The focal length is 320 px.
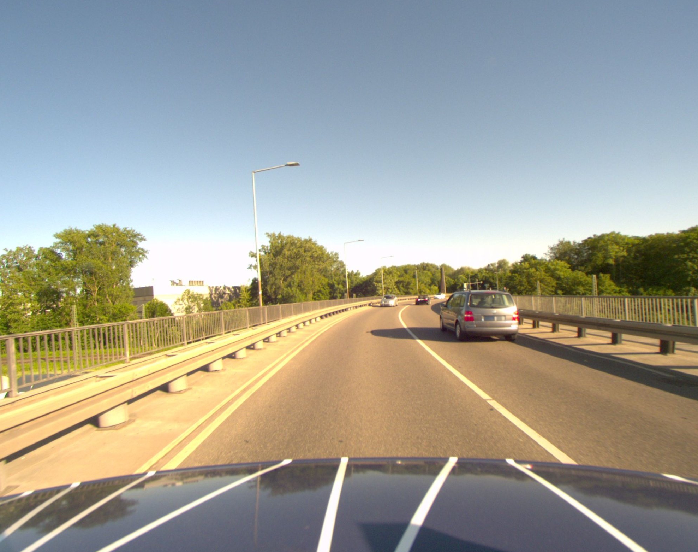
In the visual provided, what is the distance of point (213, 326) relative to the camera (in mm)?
11772

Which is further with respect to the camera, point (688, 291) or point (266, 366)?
point (688, 291)

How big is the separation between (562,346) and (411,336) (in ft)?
15.3

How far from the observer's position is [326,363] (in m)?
7.77

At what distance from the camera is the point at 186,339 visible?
9.98m

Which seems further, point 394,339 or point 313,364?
point 394,339

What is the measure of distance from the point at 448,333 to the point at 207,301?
78.1m

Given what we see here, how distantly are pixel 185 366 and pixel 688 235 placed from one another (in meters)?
110

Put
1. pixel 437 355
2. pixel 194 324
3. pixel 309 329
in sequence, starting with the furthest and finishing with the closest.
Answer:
pixel 309 329, pixel 194 324, pixel 437 355

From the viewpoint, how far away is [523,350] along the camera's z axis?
8.81m

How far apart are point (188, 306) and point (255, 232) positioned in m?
70.9

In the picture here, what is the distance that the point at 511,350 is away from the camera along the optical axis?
29.5 ft

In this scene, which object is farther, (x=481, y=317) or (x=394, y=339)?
(x=394, y=339)

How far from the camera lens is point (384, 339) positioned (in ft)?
37.9

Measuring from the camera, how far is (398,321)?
1830 cm

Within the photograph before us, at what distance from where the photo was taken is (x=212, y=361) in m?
5.52

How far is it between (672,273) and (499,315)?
101058mm

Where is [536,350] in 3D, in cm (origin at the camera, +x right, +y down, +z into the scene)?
(519, 207, 891)

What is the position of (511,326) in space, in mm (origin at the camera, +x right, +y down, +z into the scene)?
(4187, 1307, 8323)

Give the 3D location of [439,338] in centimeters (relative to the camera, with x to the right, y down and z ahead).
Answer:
(322, 224, 1143)

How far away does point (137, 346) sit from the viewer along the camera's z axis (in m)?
7.84

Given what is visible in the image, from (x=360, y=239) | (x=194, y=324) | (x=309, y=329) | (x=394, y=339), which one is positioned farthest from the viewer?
(x=360, y=239)

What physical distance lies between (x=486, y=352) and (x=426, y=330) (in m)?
5.40
